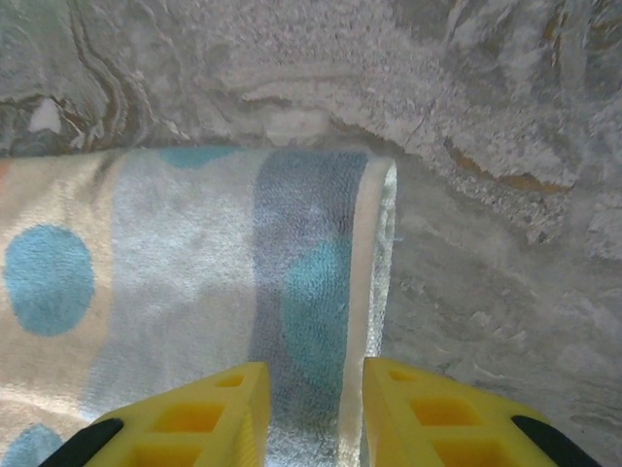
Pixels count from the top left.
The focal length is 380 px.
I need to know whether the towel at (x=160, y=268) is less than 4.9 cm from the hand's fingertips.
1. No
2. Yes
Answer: 1
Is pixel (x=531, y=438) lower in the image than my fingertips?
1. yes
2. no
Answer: 1
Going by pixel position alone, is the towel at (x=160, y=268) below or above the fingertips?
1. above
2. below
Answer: 1
